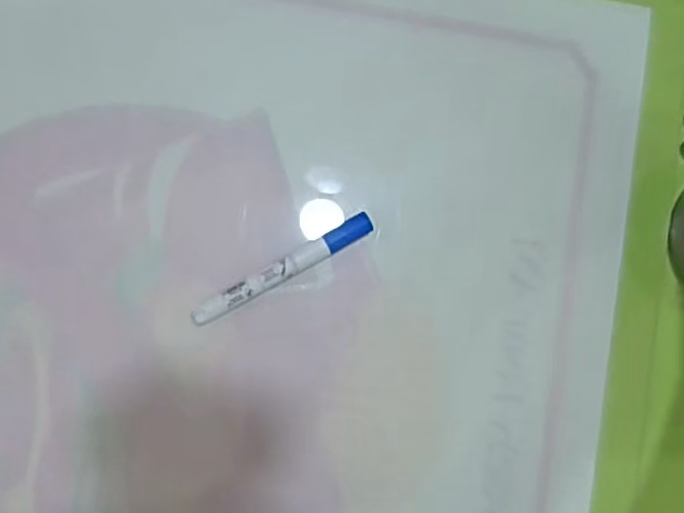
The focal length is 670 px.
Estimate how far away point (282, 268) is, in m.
0.469
